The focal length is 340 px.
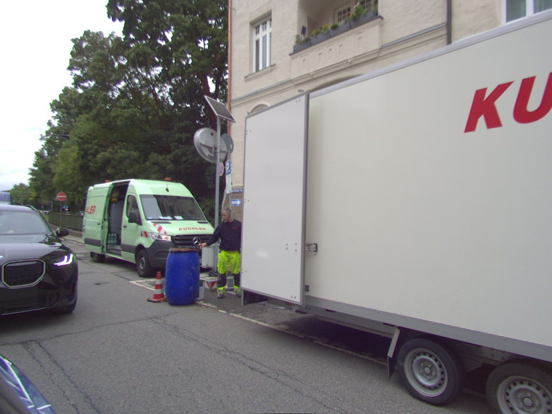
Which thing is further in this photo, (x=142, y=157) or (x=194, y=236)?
(x=142, y=157)

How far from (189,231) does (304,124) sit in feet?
18.7

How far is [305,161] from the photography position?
364 cm

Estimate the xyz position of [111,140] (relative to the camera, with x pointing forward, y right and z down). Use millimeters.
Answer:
(26003, -12169, -4828)

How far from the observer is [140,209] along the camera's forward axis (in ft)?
29.7

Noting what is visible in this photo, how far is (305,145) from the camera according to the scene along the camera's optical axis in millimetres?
3631

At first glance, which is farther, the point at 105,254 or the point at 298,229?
the point at 105,254

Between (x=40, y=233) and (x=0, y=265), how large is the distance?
2.73m

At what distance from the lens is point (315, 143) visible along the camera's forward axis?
12.4 ft

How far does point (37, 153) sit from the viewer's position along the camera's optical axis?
7483 centimetres

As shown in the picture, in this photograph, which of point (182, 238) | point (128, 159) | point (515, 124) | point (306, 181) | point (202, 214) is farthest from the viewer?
point (128, 159)

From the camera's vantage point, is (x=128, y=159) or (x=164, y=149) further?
(x=164, y=149)

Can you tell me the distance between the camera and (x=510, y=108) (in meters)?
2.39

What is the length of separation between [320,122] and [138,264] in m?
6.84

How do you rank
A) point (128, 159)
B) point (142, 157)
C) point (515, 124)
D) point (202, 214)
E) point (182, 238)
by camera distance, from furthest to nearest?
point (142, 157), point (128, 159), point (202, 214), point (182, 238), point (515, 124)

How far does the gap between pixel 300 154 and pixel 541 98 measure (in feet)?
6.87

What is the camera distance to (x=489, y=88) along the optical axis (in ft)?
8.22

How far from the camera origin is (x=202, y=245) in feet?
26.0

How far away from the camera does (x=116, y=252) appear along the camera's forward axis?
10.6 meters

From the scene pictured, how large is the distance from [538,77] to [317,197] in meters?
2.08

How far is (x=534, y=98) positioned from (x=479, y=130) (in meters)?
0.37

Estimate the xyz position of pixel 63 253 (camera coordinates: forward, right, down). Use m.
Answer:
(5.02, -3.01, 0.65)

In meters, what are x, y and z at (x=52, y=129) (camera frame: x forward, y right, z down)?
(56.06, -35.48, -11.96)
